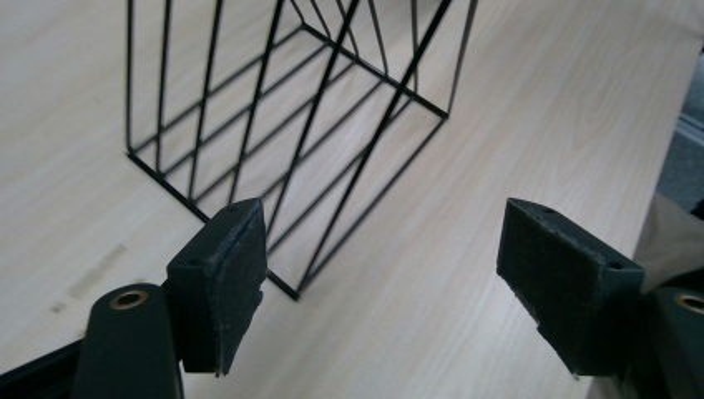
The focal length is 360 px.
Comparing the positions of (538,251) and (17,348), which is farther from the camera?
(17,348)

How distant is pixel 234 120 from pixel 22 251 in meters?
0.160

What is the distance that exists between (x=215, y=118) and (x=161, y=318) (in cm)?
25.0

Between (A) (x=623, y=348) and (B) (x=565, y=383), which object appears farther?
(B) (x=565, y=383)

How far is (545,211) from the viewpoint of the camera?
3.52 inches

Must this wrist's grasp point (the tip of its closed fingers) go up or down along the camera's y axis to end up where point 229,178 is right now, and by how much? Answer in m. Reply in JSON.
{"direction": "up", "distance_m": 0.023}

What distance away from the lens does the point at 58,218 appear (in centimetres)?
23.5

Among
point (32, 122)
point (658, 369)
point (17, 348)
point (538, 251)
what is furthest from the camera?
point (32, 122)

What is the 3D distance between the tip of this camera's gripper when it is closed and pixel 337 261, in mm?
136

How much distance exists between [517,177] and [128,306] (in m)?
0.286

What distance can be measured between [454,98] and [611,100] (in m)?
0.164

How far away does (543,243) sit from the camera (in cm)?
8.2

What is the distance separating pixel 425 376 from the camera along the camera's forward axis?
0.218m

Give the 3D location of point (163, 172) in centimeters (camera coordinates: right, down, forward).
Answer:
(-13.5, -2.0, 25.7)

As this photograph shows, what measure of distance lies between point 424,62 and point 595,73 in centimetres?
17.2

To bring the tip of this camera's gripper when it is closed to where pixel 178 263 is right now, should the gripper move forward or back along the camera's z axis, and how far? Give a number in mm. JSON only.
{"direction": "back", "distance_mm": 47}

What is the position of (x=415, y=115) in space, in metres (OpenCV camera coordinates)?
(0.054, -0.071, 0.304)

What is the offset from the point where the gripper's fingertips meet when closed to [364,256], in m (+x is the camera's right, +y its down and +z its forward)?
(-0.001, 0.031, 0.133)

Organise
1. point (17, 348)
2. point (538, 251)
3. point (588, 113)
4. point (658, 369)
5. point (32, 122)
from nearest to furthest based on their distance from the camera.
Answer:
point (658, 369)
point (538, 251)
point (17, 348)
point (32, 122)
point (588, 113)

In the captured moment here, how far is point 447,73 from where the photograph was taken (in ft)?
1.080

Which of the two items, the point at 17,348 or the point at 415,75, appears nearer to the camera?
the point at 17,348

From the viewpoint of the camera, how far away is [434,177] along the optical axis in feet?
0.920

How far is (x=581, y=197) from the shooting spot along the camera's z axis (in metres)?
0.286

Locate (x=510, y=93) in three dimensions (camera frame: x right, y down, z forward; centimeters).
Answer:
(14.4, -9.6, 32.7)

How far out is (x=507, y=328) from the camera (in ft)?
0.772

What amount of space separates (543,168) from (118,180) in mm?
324

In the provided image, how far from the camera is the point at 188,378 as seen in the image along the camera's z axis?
204mm
